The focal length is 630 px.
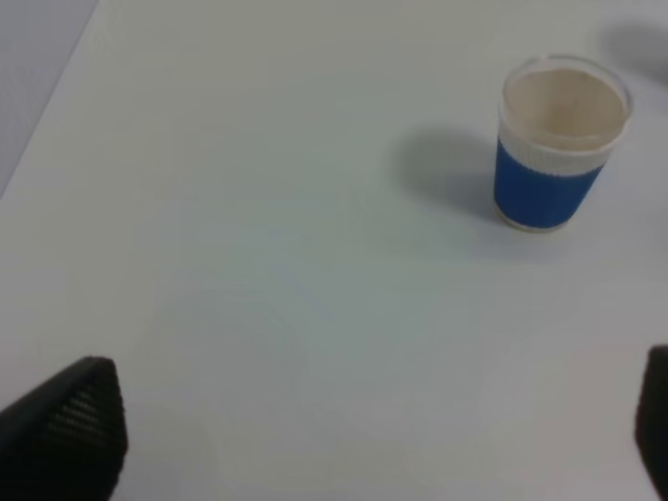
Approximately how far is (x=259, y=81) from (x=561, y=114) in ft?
0.862

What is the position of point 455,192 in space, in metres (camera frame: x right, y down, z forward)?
(0.088, -0.039, 0.457)

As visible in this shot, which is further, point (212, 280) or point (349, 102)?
point (349, 102)

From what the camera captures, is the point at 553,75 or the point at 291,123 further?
the point at 291,123

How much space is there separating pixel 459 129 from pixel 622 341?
201mm

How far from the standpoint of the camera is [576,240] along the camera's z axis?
1.397 feet

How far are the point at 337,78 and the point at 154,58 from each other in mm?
166

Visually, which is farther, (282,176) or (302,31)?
(302,31)

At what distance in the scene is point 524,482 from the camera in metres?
0.325

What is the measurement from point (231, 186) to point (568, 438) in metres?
0.281

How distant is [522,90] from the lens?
1.197ft

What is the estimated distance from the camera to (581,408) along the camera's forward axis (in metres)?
0.350

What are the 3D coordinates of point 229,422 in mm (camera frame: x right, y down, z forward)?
(-58, 98, 354)

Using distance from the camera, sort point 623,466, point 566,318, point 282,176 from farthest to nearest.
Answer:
point 282,176 → point 566,318 → point 623,466

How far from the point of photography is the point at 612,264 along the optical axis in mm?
411

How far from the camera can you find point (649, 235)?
1.395 feet

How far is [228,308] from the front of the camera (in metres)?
0.404

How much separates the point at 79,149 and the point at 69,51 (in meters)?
0.113

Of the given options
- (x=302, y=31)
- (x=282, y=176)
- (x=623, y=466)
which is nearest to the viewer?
(x=623, y=466)

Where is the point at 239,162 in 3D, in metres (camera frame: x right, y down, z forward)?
(-0.071, -0.064, 0.485)

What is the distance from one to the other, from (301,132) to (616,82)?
231 mm

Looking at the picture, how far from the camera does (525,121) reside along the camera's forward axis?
1.224ft

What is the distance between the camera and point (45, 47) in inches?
20.68
